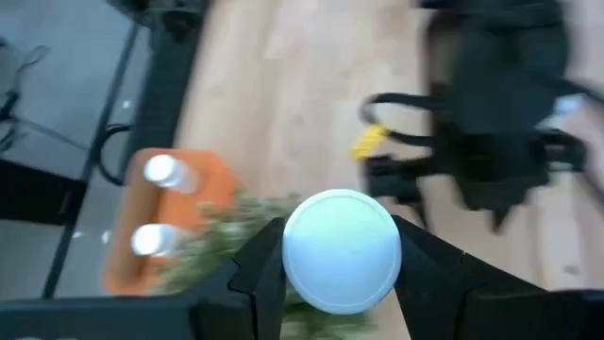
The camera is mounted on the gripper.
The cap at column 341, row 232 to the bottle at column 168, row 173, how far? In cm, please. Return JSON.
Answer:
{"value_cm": 34.9}
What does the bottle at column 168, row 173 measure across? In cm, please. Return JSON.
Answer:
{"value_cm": 4.0}
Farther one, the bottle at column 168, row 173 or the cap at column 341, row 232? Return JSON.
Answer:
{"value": "bottle"}
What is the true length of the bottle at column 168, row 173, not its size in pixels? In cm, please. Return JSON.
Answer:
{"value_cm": 7.2}
